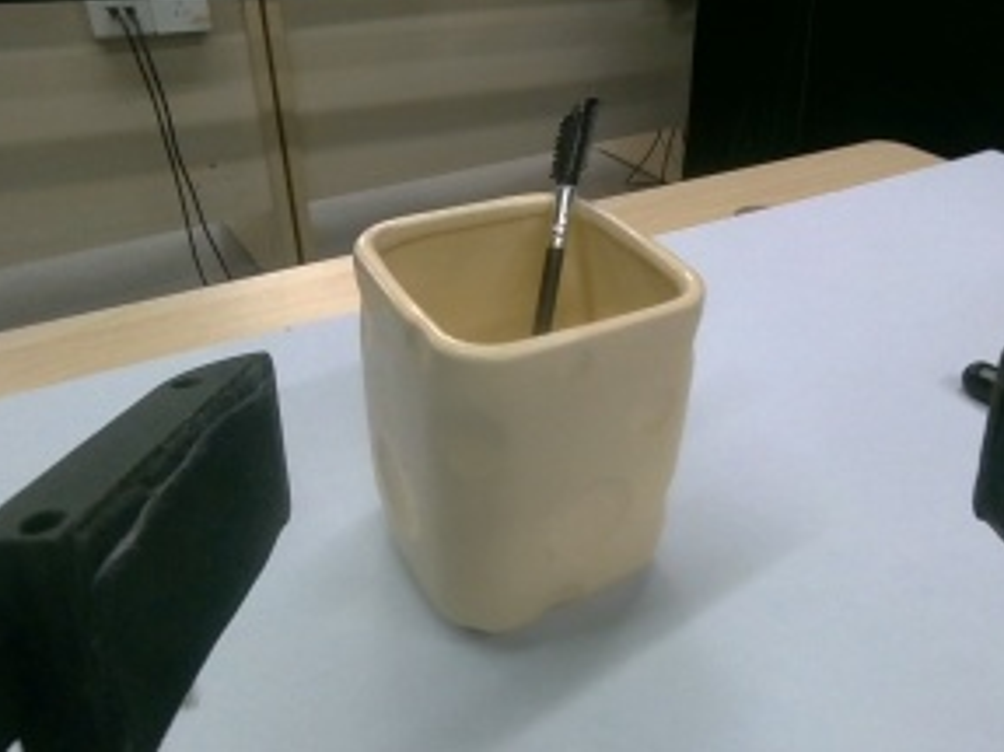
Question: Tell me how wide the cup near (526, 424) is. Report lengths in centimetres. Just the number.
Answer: 9.5

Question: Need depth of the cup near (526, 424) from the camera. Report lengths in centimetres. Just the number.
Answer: 18.6

